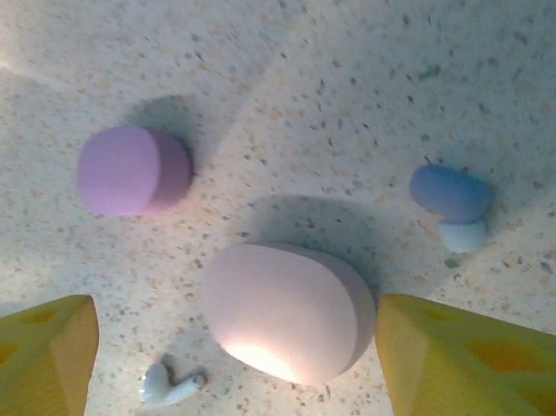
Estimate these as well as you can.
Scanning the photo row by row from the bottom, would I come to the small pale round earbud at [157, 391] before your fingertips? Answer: yes
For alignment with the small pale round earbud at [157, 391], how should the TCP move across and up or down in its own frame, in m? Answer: left 0.033, down 0.100
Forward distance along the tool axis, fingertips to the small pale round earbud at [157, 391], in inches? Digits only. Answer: 2.1
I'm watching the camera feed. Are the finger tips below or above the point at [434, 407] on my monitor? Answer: above
